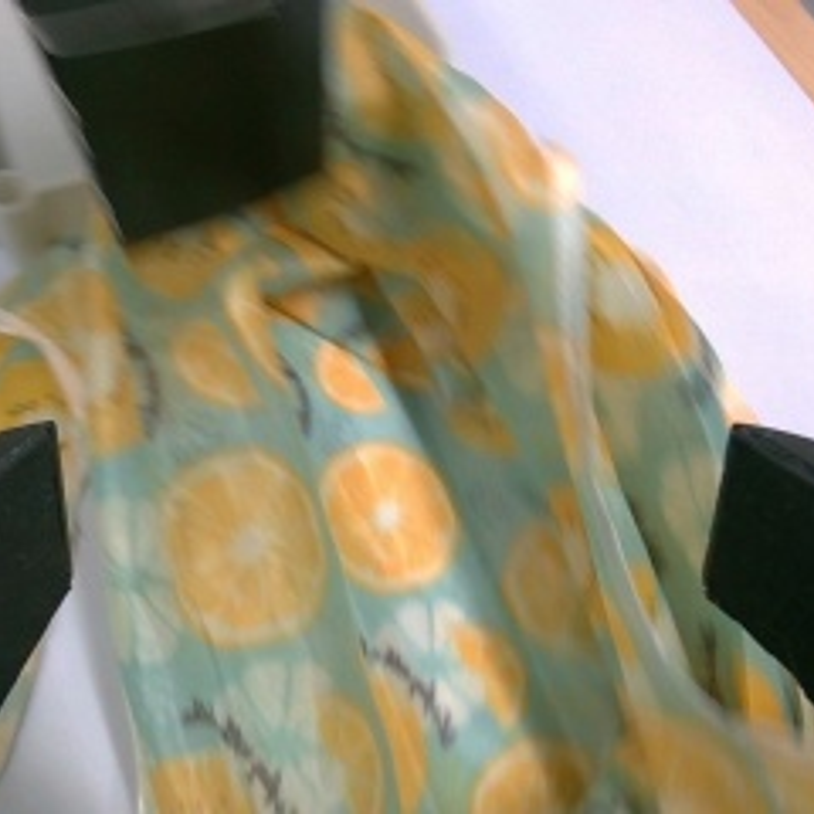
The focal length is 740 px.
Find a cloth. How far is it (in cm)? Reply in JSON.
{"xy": [378, 384], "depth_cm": 27.7}
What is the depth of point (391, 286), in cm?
26.7
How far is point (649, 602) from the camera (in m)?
0.188
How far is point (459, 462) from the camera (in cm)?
26.7
